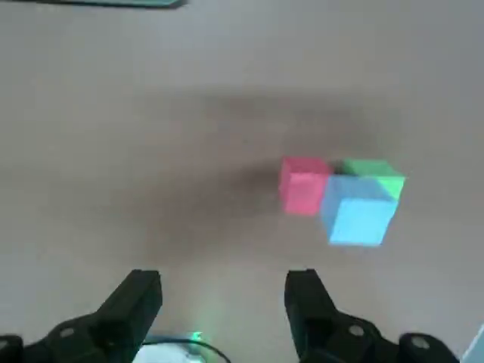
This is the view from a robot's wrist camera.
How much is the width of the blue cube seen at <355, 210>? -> 85 millimetres.
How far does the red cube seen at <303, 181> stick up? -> 60 millimetres.
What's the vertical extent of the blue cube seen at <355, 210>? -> 119 millimetres.
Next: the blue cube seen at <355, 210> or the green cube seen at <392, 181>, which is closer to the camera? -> The blue cube.
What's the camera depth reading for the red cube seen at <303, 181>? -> 371 millimetres.
